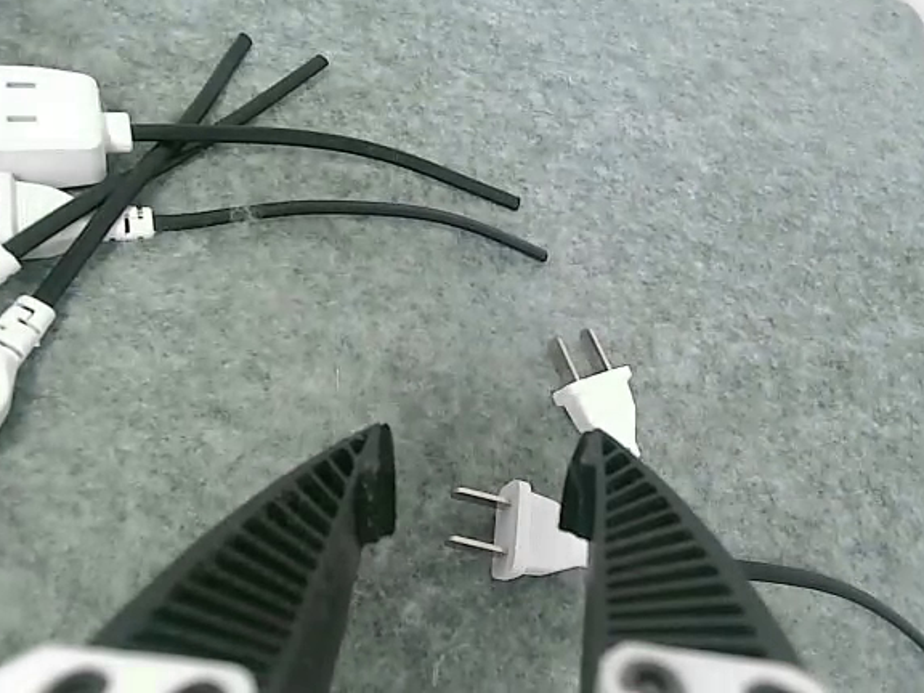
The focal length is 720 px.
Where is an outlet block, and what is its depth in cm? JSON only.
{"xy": [5, 122], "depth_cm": 18.8}
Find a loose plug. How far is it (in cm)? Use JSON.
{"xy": [528, 530], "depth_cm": 18.7}
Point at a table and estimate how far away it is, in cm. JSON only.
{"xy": [757, 164], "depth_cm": 33.8}
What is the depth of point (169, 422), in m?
0.182
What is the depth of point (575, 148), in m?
0.297
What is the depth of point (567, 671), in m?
0.184
